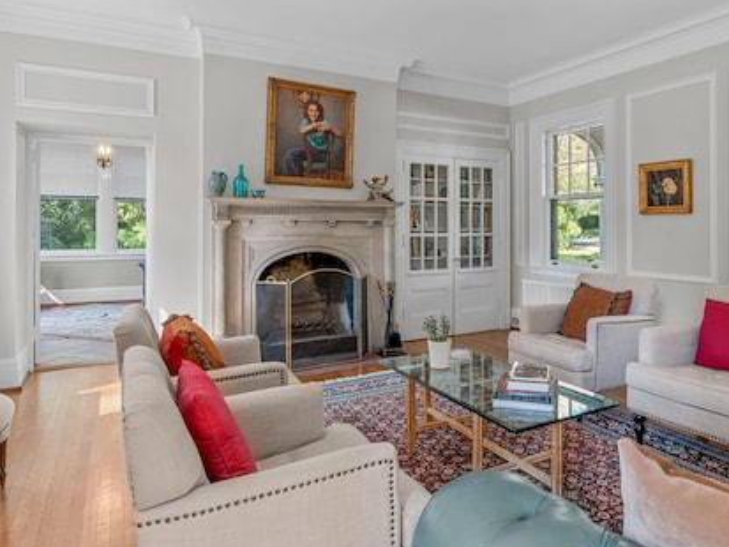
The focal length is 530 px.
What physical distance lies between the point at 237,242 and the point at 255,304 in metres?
0.55

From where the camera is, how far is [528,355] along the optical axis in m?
3.76

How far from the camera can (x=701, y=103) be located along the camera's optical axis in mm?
3922

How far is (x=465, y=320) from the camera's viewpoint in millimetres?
5914

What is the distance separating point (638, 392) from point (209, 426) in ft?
7.70

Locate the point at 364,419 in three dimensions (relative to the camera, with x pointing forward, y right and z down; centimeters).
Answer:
(339, 2, 90)

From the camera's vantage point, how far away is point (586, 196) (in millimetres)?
5136

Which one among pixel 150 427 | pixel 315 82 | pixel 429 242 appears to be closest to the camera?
pixel 150 427

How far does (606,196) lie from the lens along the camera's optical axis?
4840mm

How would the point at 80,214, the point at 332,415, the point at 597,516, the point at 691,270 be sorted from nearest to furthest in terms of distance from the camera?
the point at 597,516, the point at 332,415, the point at 691,270, the point at 80,214

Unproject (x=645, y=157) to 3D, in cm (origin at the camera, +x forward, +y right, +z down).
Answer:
(440, 249, -102)

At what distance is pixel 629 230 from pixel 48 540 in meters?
4.54

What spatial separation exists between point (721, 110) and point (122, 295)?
879 cm

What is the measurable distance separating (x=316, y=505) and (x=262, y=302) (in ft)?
11.1

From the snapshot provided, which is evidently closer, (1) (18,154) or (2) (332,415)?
(2) (332,415)

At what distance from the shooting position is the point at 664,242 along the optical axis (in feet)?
14.1

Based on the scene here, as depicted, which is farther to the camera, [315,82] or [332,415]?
[315,82]

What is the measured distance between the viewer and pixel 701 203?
13.1ft

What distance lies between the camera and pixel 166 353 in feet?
8.13

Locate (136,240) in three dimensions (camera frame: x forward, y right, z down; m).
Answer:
(9.24, -3.71, -0.57)

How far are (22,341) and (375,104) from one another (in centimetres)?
353

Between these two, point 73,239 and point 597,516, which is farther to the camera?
point 73,239

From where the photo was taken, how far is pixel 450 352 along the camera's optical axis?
10.1ft
